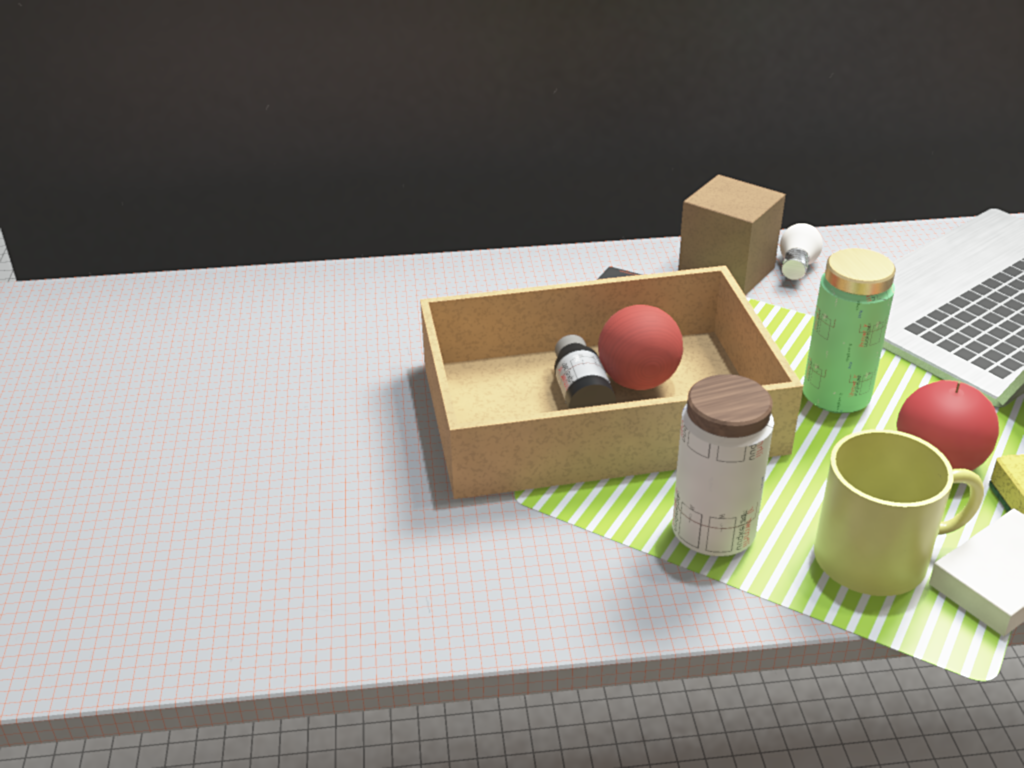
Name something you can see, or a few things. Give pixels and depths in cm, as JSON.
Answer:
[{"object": "bottle", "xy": [581, 375], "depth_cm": 105.8}, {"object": "box", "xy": [987, 574], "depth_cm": 88.6}]

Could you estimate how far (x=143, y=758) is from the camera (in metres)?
1.59

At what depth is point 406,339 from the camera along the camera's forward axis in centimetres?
119.0

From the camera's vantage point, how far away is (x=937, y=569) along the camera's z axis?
897mm

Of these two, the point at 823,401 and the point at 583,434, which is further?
the point at 823,401

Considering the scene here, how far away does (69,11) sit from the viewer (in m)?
1.31

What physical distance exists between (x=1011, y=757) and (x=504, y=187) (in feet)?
3.33

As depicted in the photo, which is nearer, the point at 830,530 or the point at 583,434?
the point at 830,530

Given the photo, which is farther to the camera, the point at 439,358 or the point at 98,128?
the point at 98,128

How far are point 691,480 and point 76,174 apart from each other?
902 millimetres

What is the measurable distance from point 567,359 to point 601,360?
0.103ft

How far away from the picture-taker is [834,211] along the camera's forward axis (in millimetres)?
1573

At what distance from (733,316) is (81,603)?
62.9 cm

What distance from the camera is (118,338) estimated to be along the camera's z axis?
1.20 m

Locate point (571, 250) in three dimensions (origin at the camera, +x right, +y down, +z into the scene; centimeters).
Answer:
(6.7, -15.0, 132.9)

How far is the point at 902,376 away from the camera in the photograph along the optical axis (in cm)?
112.8

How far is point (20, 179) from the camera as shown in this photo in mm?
1416

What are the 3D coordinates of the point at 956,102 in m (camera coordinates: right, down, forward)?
(0.564, -0.357, 1.498)
